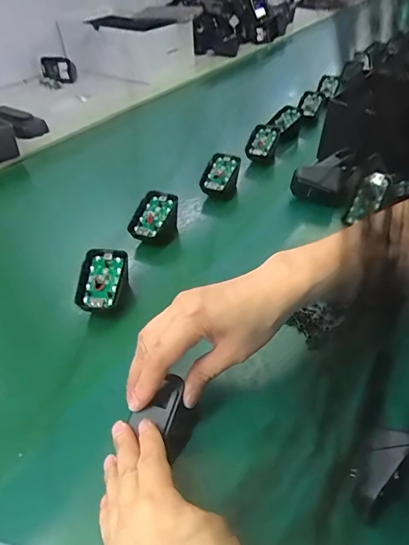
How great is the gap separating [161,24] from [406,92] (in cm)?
54.8

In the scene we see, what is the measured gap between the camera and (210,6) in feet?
4.13

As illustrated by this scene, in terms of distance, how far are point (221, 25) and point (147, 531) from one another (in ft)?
4.40

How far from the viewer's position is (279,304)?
27.6 cm

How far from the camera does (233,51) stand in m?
1.27

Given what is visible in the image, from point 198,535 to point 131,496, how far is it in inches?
1.94

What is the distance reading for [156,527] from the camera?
175 mm

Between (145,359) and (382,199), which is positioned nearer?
(145,359)

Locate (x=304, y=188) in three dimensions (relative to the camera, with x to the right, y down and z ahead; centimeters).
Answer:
(14.1, -10.5, 56.7)

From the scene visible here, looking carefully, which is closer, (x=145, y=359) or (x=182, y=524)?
(x=182, y=524)

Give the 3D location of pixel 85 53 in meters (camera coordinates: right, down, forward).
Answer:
(-0.245, -0.440, 1.000)

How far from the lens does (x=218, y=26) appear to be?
125.4cm

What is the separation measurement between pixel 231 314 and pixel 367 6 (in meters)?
2.32

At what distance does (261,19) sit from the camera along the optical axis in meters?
1.36

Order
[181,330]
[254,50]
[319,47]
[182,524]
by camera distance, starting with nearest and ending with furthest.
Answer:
1. [182,524]
2. [181,330]
3. [254,50]
4. [319,47]

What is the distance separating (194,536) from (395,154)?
0.89 metres

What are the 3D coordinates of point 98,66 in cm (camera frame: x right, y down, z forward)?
(-21.7, -41.4, 99.4)

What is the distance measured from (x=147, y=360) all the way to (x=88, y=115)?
76.2cm

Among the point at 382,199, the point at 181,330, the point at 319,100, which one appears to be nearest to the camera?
the point at 181,330

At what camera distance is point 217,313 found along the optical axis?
264 mm

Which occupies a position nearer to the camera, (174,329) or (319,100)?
(174,329)

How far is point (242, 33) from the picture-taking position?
1.31 meters

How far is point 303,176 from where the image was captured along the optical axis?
568 millimetres
